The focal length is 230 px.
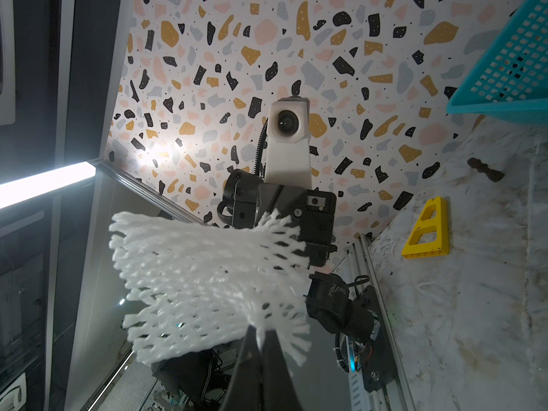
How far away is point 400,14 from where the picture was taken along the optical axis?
0.541 metres

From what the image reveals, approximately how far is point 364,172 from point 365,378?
469mm

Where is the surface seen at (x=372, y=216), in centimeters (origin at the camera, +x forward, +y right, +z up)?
(72.3, 29.9, -3.1)

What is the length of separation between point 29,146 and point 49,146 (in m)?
0.127

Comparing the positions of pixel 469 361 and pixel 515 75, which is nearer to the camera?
pixel 469 361

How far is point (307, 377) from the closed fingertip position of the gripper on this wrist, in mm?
637

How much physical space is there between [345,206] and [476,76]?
1.303 ft

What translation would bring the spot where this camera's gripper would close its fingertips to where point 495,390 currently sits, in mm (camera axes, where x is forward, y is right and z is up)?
(173, 247, -140)

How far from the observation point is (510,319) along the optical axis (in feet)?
0.952

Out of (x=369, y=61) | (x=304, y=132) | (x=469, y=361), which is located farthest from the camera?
(x=369, y=61)

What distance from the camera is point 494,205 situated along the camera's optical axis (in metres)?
0.386

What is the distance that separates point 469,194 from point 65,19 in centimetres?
228.4

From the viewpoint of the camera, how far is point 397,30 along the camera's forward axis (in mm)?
553

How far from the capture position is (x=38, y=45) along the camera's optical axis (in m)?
1.452

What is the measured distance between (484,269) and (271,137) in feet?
1.191

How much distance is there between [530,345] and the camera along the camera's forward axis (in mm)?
263

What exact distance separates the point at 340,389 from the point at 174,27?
0.947 metres

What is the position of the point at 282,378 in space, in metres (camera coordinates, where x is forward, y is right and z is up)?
(0.066, 0.002, -0.046)

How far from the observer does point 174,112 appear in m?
0.735

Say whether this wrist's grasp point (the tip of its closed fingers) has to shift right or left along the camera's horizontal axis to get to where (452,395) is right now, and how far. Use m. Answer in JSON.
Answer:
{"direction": "right", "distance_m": 0.227}

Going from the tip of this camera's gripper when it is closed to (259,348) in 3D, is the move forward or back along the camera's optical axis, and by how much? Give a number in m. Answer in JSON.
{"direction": "back", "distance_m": 0.018}

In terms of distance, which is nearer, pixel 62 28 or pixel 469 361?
pixel 469 361

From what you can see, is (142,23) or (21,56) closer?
(142,23)

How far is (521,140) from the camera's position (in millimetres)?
403

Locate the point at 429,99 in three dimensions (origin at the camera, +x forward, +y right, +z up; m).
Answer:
(0.588, 0.381, 0.244)

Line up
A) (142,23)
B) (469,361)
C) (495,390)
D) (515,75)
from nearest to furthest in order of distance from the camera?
(495,390) < (469,361) < (515,75) < (142,23)

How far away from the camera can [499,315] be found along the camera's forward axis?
0.303 metres
